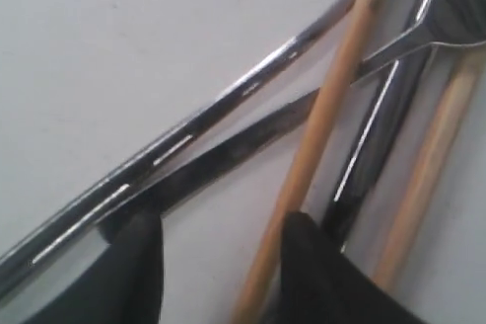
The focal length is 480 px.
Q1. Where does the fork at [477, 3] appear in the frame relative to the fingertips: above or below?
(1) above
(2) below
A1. 1

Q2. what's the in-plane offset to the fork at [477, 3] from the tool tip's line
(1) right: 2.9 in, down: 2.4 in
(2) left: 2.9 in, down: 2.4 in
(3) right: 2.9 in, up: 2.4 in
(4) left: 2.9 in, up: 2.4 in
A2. 3

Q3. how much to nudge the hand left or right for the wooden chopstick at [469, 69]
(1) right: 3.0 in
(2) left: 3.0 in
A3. 1

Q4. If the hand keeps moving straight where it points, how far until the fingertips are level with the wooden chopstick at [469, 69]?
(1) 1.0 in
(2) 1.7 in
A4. 2

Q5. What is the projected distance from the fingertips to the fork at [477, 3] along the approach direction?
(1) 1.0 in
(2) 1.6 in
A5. 2

